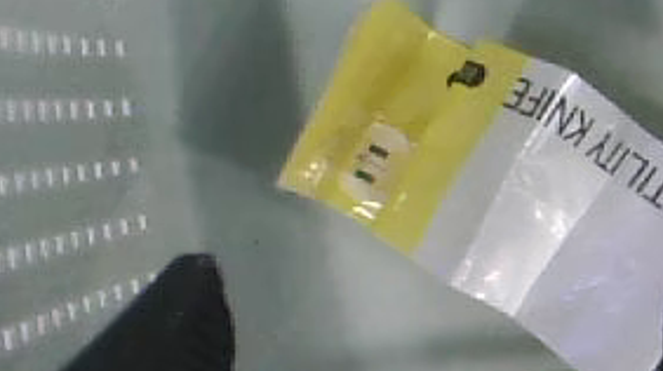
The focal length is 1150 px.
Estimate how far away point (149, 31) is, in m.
0.216
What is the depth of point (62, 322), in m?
0.178
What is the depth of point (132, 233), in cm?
20.4
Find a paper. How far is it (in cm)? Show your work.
Pixel: (516, 193)
Opposite edges: (452, 284), (583, 81)
Apparent size = sqrt((583 - 452)^2 + (284 - 81)^2) = 242 px
True size: about 4.0 cm
Depth = focal length * true size / apparent size = 1150 * 4.0 / 242 = 19.0 cm
